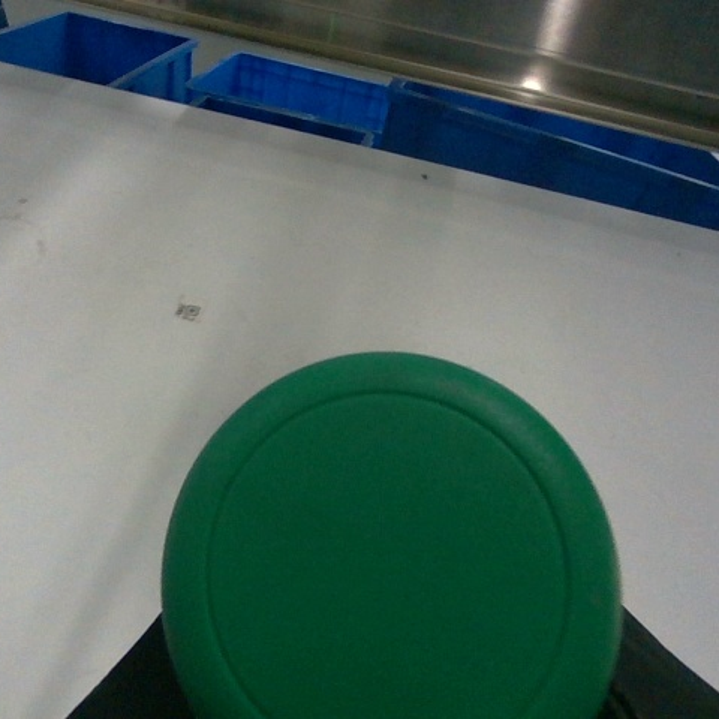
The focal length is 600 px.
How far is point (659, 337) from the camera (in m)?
0.416
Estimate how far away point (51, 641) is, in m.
0.240
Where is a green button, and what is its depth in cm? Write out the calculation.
Location: (391, 537)
Edges: (167, 535), (611, 535)
Apparent size = 611 - 167 = 444 px
Real size ~ 4.8 cm
Distance from the camera = focal length * real size / apparent size = 600 * 4.8 / 444 = 6.5 cm
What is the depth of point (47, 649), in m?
0.238
